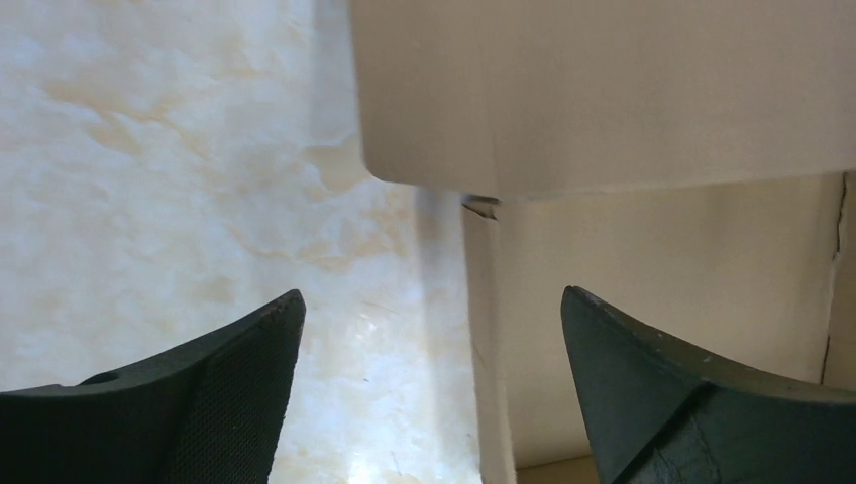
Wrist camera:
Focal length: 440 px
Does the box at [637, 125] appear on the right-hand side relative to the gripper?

yes

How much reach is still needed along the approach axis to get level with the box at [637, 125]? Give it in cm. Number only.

9

